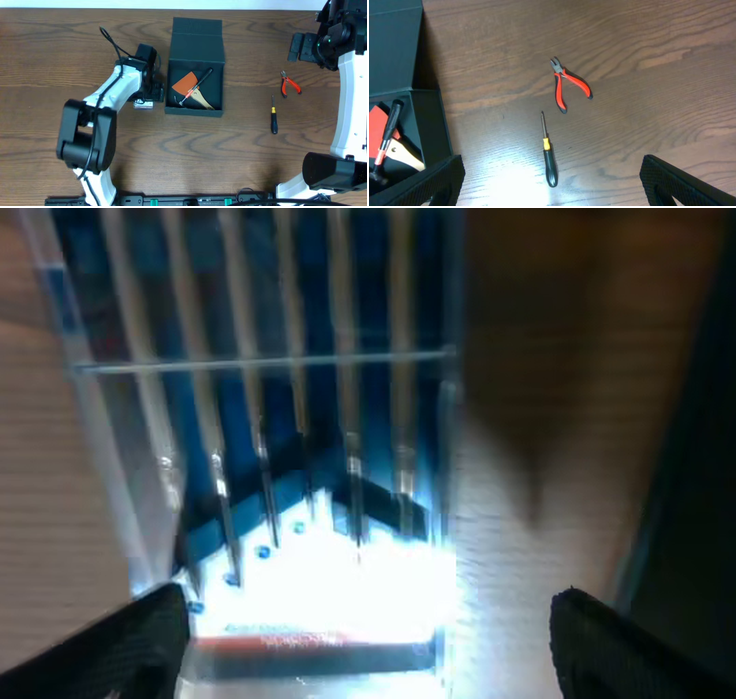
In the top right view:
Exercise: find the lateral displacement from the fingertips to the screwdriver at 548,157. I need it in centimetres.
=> 0.7 centimeters to the left.
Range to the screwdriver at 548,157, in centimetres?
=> 36.9 centimeters.
